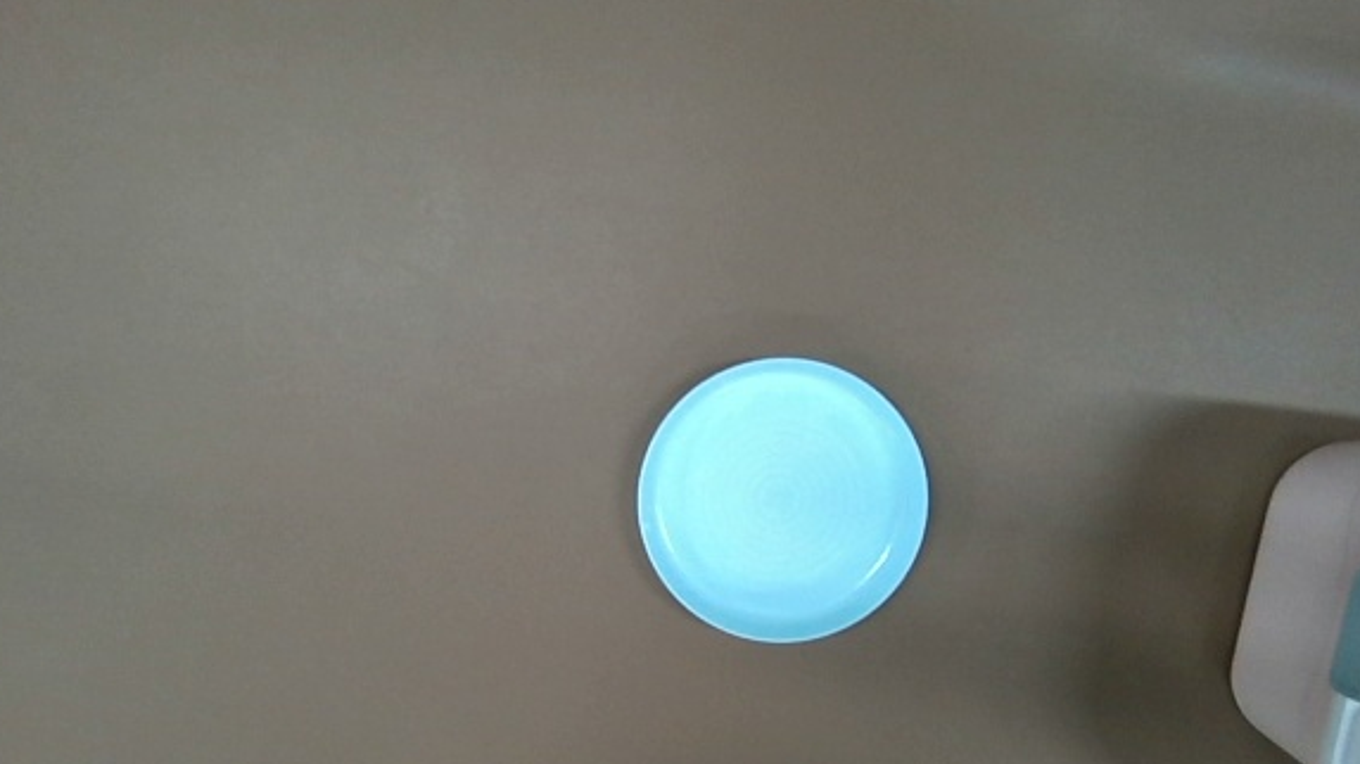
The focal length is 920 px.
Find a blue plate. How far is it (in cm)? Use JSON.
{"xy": [782, 499], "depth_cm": 60.9}
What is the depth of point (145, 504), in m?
0.65
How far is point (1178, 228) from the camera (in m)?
0.58
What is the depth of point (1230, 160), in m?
0.57
